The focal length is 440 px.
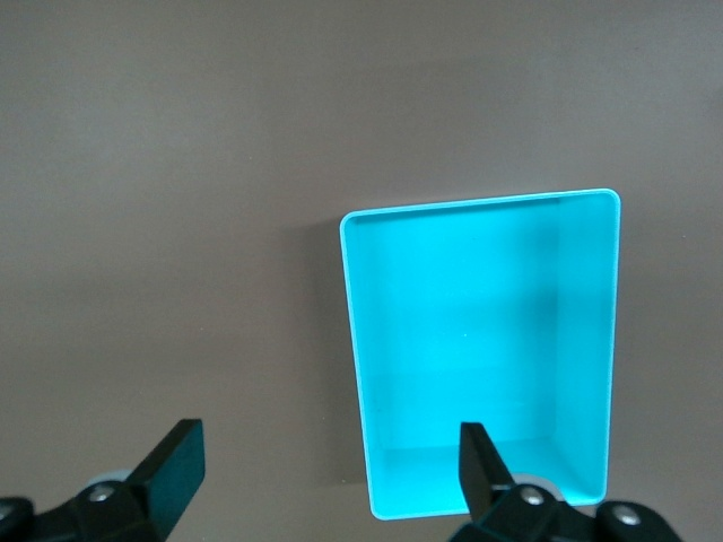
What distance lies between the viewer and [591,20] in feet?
1.406

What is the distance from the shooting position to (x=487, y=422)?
0.531 metres

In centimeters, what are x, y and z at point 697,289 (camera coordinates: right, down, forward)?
(37.7, 1.9, 48.9)

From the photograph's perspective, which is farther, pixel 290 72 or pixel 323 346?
pixel 323 346

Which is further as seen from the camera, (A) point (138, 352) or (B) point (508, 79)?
(A) point (138, 352)

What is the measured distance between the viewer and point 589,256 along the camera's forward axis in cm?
41.5

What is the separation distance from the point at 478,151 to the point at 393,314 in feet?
0.655

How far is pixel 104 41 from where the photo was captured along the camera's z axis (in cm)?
43.8

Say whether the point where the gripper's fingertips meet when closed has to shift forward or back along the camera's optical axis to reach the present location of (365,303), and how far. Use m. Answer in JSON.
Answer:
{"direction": "forward", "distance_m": 0.330}

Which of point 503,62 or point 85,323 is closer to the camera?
point 503,62

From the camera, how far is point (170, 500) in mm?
124

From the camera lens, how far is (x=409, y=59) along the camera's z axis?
0.439m

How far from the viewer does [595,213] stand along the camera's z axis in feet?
1.292

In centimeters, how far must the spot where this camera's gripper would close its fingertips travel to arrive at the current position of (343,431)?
39.7

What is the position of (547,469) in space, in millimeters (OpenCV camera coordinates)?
(208, 224, 494)

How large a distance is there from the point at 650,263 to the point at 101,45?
627 mm

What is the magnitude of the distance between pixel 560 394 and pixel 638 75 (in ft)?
1.157

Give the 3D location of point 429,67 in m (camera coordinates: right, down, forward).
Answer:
(0.066, -0.208, 0.440)

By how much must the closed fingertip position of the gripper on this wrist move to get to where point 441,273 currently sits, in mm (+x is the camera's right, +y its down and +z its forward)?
(97, -59, 325)

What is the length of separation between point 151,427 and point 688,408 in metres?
0.656

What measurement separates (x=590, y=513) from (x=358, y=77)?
0.535 m

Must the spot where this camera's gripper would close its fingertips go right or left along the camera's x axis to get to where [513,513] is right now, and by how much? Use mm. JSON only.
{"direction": "right", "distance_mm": 45}

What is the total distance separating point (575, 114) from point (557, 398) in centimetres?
31.9

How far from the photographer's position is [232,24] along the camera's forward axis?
0.433m

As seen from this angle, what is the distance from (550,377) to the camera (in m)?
0.515
